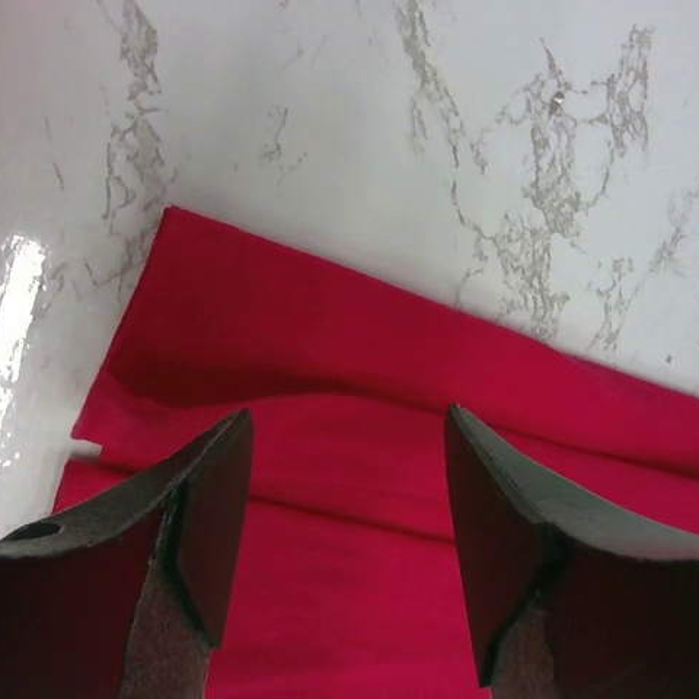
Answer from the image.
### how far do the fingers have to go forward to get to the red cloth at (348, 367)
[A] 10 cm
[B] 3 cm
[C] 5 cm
[C]

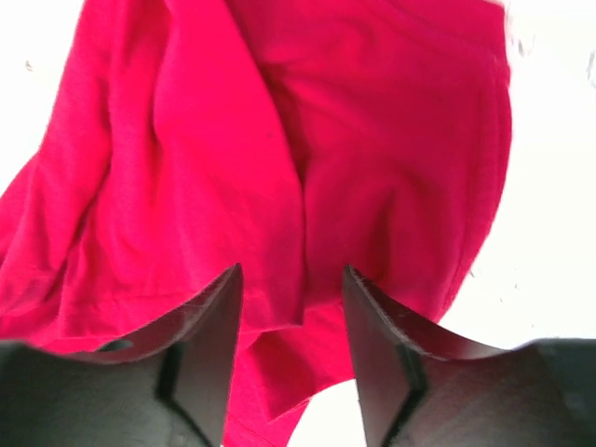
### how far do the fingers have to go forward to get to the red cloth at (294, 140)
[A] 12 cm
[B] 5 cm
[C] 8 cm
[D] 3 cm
[B]

